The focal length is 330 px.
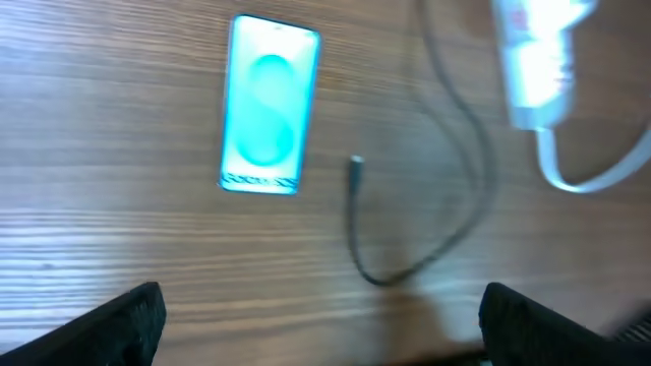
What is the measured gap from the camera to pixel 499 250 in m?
0.433

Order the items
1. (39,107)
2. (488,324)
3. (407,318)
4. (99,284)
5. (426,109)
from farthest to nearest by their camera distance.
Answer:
(407,318), (426,109), (99,284), (39,107), (488,324)

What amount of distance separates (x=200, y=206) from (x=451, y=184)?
0.881 ft

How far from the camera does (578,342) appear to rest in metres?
0.062

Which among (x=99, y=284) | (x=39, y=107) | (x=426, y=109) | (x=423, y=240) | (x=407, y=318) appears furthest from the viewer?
(x=407, y=318)

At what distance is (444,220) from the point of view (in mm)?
388

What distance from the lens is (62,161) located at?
251 millimetres

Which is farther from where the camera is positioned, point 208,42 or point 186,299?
point 186,299

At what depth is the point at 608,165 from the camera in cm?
45.6

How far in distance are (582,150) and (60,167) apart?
57.3cm

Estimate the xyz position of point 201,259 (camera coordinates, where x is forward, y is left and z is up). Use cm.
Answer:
(30.8, 11.7, -7.1)

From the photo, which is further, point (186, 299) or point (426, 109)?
point (426, 109)

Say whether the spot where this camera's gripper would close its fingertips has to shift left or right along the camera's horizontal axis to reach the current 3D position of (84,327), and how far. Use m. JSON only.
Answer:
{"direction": "left", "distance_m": 0.047}

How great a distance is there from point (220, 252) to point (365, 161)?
0.167 meters

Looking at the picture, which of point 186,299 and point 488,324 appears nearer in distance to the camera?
point 488,324

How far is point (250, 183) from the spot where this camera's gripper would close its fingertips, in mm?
213

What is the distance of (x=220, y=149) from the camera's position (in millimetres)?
285

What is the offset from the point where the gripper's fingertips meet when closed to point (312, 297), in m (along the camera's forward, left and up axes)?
(0.265, 0.014, -0.090)

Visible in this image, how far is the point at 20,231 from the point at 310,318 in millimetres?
273

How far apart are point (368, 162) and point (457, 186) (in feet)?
0.394

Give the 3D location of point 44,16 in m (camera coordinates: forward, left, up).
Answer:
(0.224, 0.193, 0.115)

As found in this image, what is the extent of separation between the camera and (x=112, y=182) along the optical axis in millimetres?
266

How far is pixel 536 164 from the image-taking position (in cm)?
41.0

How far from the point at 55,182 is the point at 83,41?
0.109 m

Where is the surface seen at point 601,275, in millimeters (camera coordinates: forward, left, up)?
(526, -445, -147)

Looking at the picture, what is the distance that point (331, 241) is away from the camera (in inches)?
13.68

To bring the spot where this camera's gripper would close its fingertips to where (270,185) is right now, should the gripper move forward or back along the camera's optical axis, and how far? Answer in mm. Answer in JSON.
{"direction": "forward", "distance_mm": 205}
